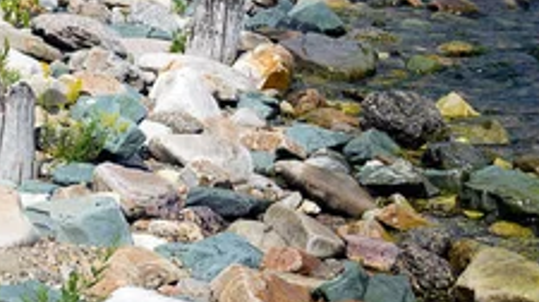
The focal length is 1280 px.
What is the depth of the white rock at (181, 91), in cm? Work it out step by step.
Edge pixels: (149, 97), (216, 98)
Physical span: about 35.8 cm
Span in the image = sqrt((216 - 149)^2 + (98 - 97)^2) = 67 px
Distance = focal length * physical span / span in the image = 1280 * 35.8 / 67 = 683.9 cm
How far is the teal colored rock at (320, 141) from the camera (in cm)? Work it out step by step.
Edge pixels: (283, 129), (349, 139)
Physical span: about 36.5 cm
Span in the image = sqrt((349 - 283)^2 + (139 - 129)^2) = 67 px
Distance = focal length * physical span / span in the image = 1280 * 36.5 / 67 = 697.3 cm
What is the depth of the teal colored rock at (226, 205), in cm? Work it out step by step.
Edge pixels: (186, 193), (260, 213)
Physical span: about 34.7 cm
Span in the image = sqrt((260 - 186)^2 + (213 - 193)^2) = 77 px
Distance = focal length * physical span / span in the image = 1280 * 34.7 / 77 = 576.8 cm
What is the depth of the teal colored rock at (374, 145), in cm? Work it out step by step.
Edge pixels: (341, 151), (398, 144)
Physical span: about 31.3 cm
Span in the image = sqrt((398 - 341)^2 + (151 - 144)^2) = 57 px
Distance = focal length * physical span / span in the image = 1280 * 31.3 / 57 = 702.9 cm
